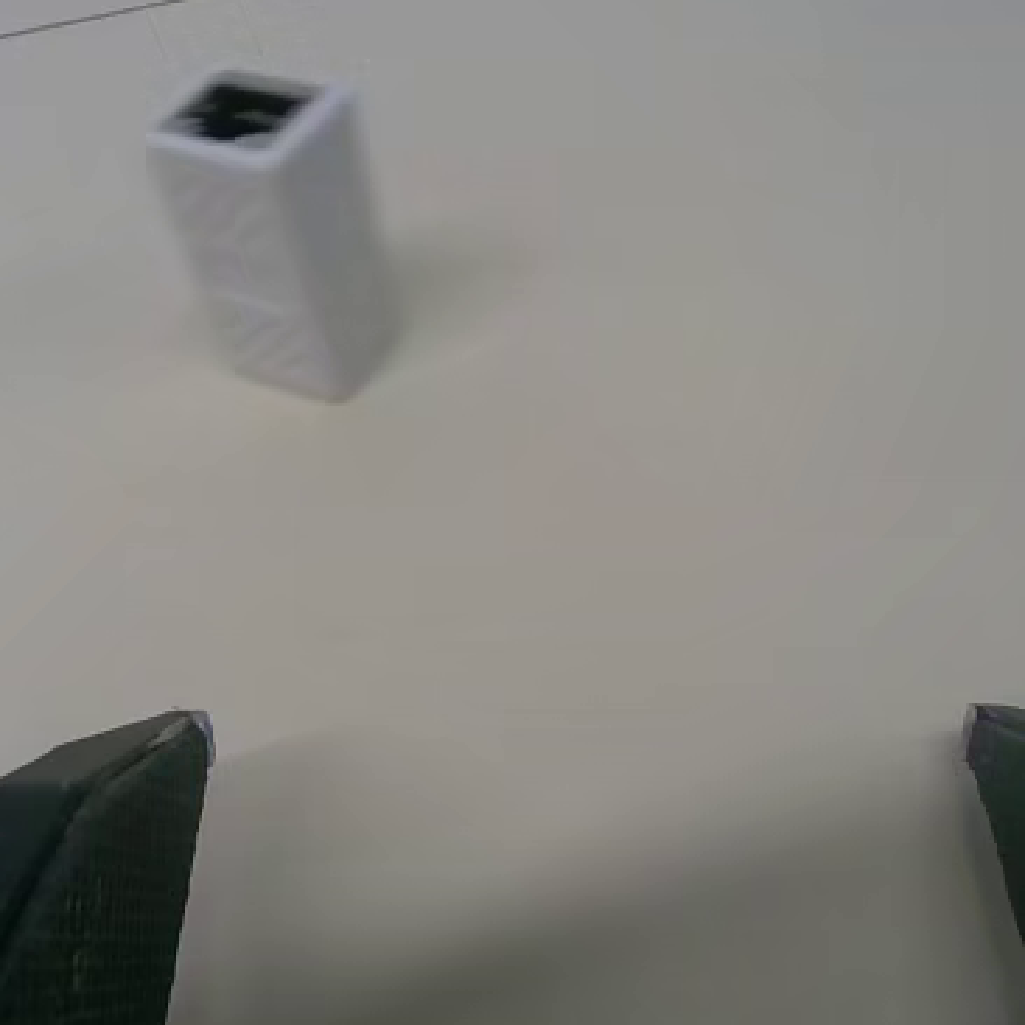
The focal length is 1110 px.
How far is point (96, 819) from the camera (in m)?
0.07
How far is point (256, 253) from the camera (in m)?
0.12
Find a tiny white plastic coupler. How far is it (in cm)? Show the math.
Location: (275, 228)
Edge pixels: (239, 75), (309, 395)
Span in pixels = sqrt((309 - 239)**2 + (395 - 75)**2) = 328 px
Actual span ~ 3.5 cm
Distance from the camera = focal length * actual span / span in pixels = 1110 * 3.5 / 328 = 11.8 cm
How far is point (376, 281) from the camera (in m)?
0.13
